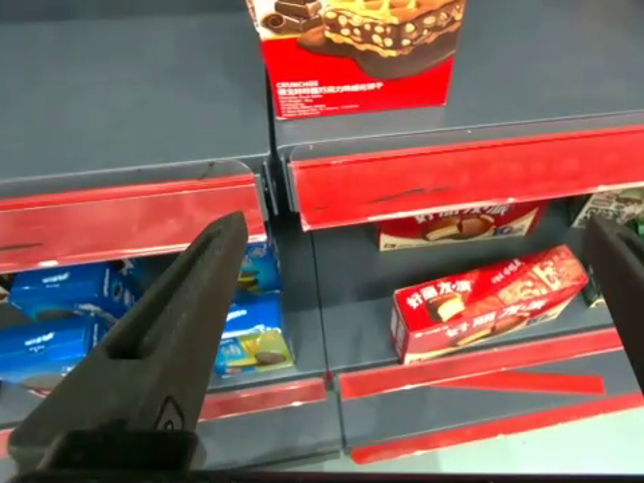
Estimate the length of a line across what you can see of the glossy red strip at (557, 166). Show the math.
Actual span ≈ 3.4 cm
Opposite edges: (554, 136), (560, 196)
Span in the image = sqrt((560 - 554)^2 + (196 - 136)^2) = 60 px
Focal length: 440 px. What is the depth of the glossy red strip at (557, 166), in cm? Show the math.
Distance from the camera = focal length * actual span / span in the image = 440 * 3.4 / 60 = 24.9 cm
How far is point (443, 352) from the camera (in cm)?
53.7
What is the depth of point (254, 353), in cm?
47.5
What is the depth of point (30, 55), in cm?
26.0
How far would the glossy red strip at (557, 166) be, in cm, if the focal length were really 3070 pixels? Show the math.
Distance from the camera = focal length * actual span / span in the image = 3070 * 3.4 / 60 = 174.0 cm
